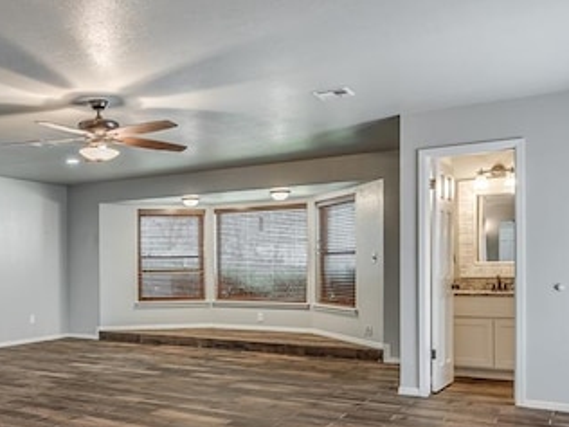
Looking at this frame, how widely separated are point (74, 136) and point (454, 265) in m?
4.34

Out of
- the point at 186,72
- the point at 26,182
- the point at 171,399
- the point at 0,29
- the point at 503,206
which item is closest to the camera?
the point at 0,29

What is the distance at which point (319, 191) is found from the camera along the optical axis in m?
9.38

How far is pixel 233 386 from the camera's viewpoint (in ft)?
19.2

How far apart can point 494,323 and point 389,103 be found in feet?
8.51

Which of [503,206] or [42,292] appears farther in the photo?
[42,292]

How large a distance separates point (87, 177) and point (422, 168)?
5.23m

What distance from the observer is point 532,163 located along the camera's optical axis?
541 cm

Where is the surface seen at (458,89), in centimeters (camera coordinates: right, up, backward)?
(129, 93, -513)

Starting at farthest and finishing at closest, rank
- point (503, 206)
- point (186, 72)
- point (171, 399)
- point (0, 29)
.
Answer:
point (503, 206) → point (171, 399) → point (186, 72) → point (0, 29)

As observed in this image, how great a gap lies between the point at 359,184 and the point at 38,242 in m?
4.92

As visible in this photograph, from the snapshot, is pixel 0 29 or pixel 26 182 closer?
pixel 0 29

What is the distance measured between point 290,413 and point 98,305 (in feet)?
18.2

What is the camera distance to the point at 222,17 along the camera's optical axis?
3.46 m

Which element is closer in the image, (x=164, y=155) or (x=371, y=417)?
(x=371, y=417)

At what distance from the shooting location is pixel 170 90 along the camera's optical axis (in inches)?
187

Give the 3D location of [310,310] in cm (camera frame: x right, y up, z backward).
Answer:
(39, -156, -983)

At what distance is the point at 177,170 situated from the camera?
8.66 meters

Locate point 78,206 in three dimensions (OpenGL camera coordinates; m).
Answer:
(-3.37, 0.13, -9.72)

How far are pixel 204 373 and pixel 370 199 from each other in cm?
326

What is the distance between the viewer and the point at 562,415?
5.02 m

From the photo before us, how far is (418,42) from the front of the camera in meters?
4.04

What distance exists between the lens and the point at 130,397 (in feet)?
17.2
